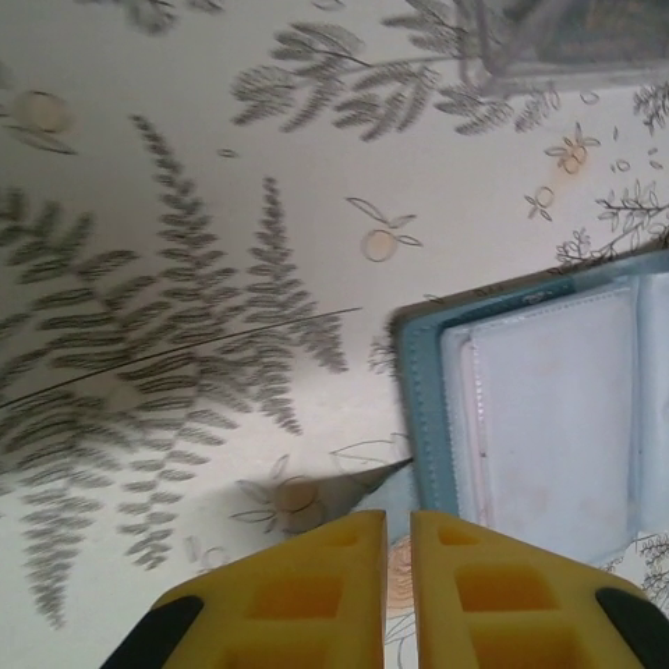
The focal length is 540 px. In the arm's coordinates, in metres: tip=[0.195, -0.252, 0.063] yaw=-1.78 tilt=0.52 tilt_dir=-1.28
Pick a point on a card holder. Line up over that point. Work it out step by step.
Card holder: pixel (622, 390)
Spot straight below the gripper: (309, 435)
Error right in the image ≈ 0.097 m
Error up in the image ≈ -0.001 m
Image right, in the arm's axes = (cos(yaw), sin(yaw)) = (cos(-1.78), sin(-1.78)) = (-0.208, -0.978)
Image up, in the arm's axes = (-sin(yaw), cos(yaw)) = (0.978, -0.208)
Move = error right × image right + error up × image up = 0.097 × (-0.208, -0.978) + (-0.001) × (0.978, -0.208) = (-0.021, -0.095) m
New position = tip + move = (0.195, -0.252) + (-0.021, -0.095) = (0.174, -0.347) m
Length of the move = √((-0.021)² + (-0.095)²) = 0.097 m
Already lined up (within 0.02 m)? 0.097 ≥ 0.02, so no
